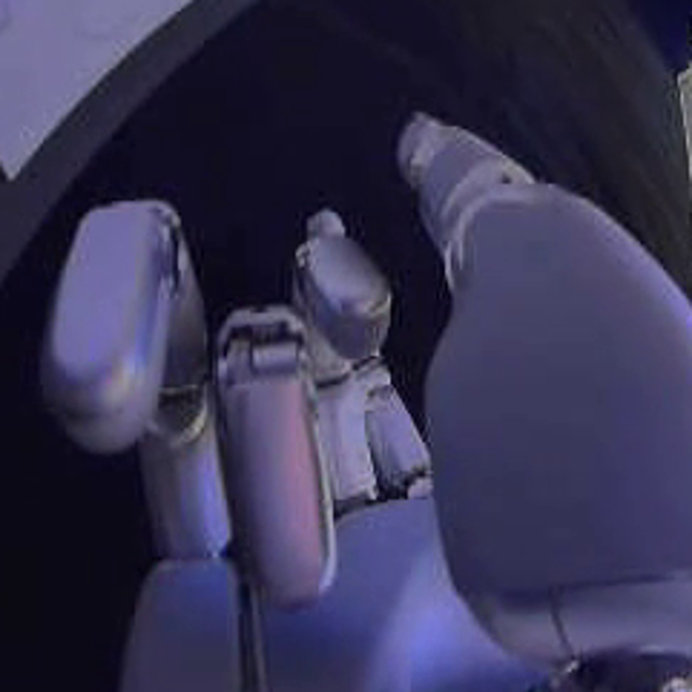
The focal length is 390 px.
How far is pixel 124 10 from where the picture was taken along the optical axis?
0.17m

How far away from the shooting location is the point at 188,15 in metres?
0.26

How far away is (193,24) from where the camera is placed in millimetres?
271

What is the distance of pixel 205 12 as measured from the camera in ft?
0.90

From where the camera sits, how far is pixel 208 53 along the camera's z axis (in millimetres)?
293

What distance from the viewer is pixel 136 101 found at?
0.26 m

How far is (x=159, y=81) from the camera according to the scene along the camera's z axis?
266 millimetres
